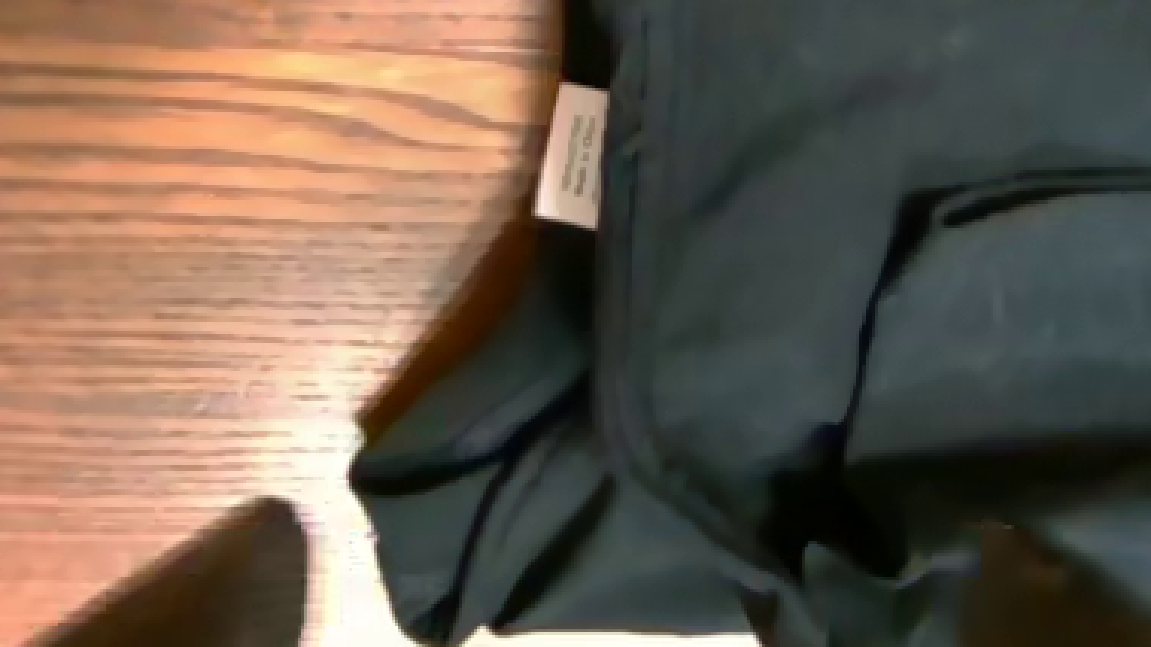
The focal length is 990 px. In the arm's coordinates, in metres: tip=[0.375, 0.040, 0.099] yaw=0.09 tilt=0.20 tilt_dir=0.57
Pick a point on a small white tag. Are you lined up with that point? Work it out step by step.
Small white tag: at (575, 147)
Where the gripper would land: (545, 180)
Gap right in the image ~ 0.007 m
Gap up in the image ~ 0.006 m
Image right, in the arm's axes = (cos(yaw), sin(yaw)) = (cos(0.09), sin(0.09)) = (0.996, 0.090)
Image up, in the arm's axes = (-sin(yaw), cos(yaw)) = (-0.090, 0.996)
Move = gap right * image right + gap up * image up = 0.007 * (0.996, 0.090) + 0.006 * (-0.090, 0.996) = (0.006, 0.007) m
Target = tip + move = (0.375, 0.040) + (0.006, 0.007) = (0.381, 0.047) m
Distance to move = sqrt(0.006**2 + 0.007**2) = 0.009 m
Lined up (within 0.02 m)? 0.009 < 0.02, so yes
